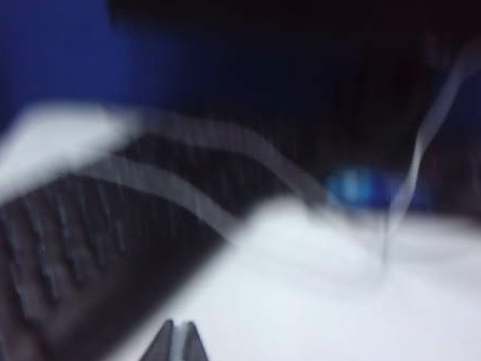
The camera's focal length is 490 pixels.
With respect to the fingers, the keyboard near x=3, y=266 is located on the left.
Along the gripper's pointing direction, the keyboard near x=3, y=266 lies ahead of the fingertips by 141 millimetres.
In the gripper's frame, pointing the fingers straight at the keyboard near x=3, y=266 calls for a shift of 120 millimetres to the left and 126 millimetres down.
